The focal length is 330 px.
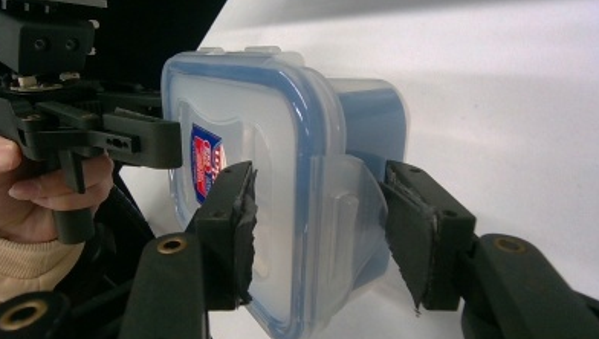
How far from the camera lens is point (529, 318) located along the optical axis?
0.05 meters

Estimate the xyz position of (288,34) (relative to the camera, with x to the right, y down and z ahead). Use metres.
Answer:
(-0.011, -0.130, 0.319)

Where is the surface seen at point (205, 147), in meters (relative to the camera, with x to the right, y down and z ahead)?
(-0.042, -0.010, 0.149)

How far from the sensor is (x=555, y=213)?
0.418ft

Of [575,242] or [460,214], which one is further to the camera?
[575,242]

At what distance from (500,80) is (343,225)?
0.419 feet

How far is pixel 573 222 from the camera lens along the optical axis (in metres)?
0.12

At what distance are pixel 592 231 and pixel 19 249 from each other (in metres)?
0.32

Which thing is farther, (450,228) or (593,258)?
(593,258)

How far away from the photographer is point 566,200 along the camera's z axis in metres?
0.13

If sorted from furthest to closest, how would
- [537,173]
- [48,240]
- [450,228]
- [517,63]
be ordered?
[48,240]
[517,63]
[537,173]
[450,228]

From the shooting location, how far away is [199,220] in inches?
2.60

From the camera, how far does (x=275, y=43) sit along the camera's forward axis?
32.9cm

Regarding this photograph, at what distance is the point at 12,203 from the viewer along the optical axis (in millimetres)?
206

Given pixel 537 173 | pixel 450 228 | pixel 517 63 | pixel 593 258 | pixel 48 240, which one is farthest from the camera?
pixel 48 240

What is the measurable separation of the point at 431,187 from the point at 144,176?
1.284ft

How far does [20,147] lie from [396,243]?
7.18 inches

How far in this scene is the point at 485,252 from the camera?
0.07m

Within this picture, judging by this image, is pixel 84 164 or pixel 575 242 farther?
pixel 84 164

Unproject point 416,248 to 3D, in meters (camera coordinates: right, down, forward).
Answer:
(0.028, 0.019, 0.079)

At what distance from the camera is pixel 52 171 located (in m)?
0.20

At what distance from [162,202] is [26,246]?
0.415 feet

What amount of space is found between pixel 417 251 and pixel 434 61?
0.491ft
